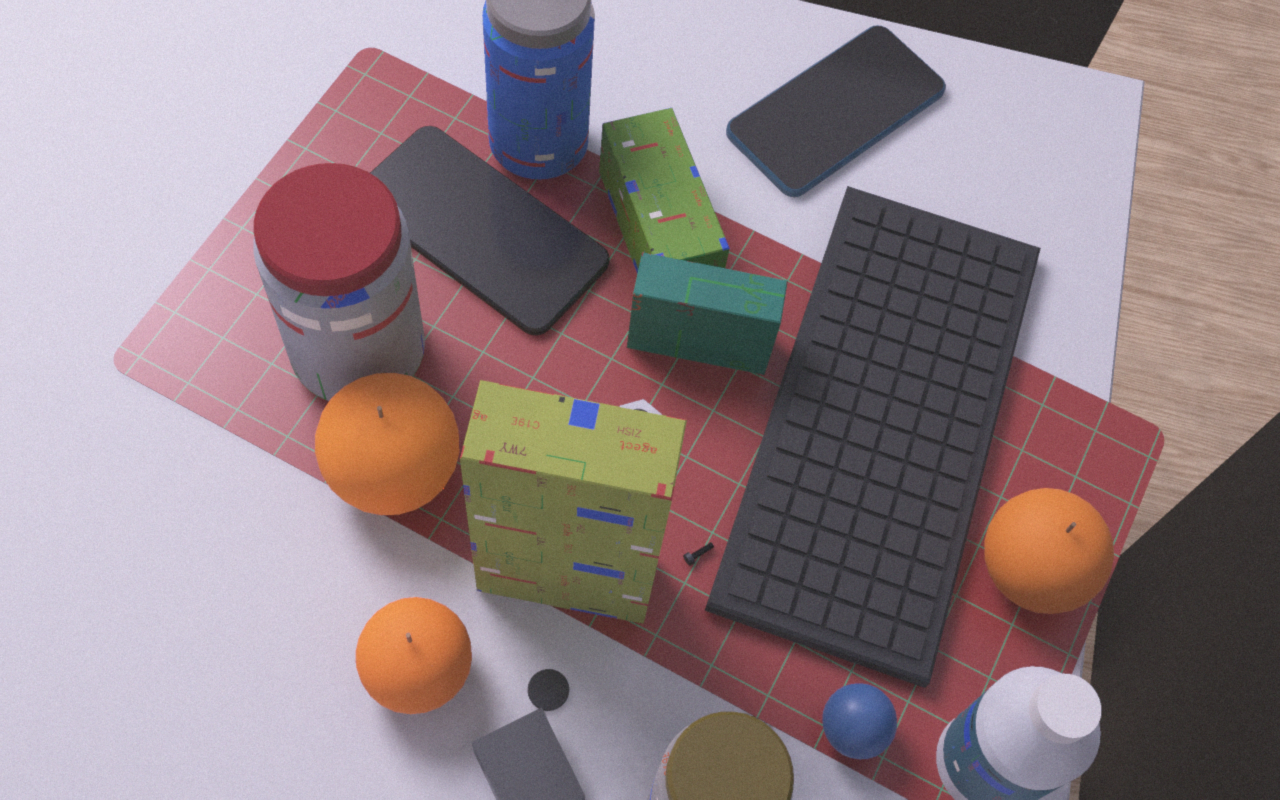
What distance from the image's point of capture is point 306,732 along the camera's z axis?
29.94 inches

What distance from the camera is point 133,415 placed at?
83.3 cm

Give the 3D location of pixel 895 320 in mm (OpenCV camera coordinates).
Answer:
(158, -49, 874)

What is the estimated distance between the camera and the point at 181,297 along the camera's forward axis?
86.8cm

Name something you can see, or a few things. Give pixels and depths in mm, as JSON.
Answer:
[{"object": "ball", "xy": [859, 721], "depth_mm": 742}]

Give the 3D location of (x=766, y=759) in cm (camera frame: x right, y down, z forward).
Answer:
(5.7, 16.2, 63.9)

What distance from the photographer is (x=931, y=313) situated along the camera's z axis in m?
0.877

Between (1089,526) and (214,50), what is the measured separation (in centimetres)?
63.7

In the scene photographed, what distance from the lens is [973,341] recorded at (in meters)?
0.874

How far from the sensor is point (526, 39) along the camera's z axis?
79.7 cm

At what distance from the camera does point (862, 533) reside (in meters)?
0.811

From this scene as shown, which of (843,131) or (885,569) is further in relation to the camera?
(843,131)

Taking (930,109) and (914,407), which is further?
(930,109)

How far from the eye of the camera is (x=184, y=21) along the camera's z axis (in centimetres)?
96.0

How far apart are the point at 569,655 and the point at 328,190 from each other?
0.933 feet

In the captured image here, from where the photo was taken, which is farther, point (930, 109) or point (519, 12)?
point (930, 109)

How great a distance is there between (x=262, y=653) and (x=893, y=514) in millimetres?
363

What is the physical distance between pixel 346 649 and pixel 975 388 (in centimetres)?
39.9
